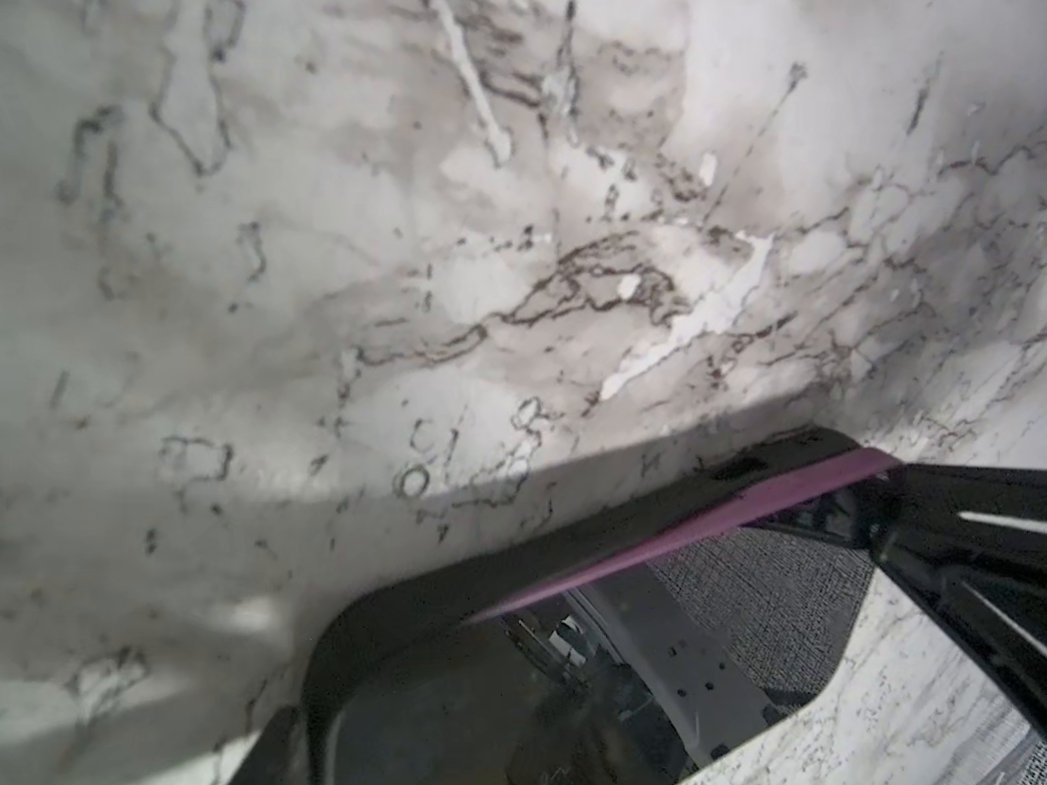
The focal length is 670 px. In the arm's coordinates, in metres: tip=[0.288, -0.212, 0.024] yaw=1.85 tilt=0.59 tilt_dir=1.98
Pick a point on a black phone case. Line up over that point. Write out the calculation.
Black phone case: pixel (489, 571)
Where the gripper would land: (408, 722)
Gap right in the image ≈ 0.021 m
Gap up in the image ≈ 0.012 m
Image right, in the arm's axes = (cos(yaw), sin(yaw)) = (cos(1.85), sin(1.85)) = (-0.276, 0.961)
Image up, in the arm's axes = (-sin(yaw), cos(yaw)) = (-0.961, -0.276)
Move = gap right × image right + gap up × image up = 0.021 × (-0.276, 0.961) + 0.012 × (-0.961, -0.276) = (-0.017, 0.017) m
Target = tip + move = (0.288, -0.212) + (-0.017, 0.017) = (0.271, -0.195) m
Length of the move = √((-0.017)² + 0.017²) = 0.024 m
Lined up before moving (within 0.02 m)? 0.024 ≥ 0.02, so no
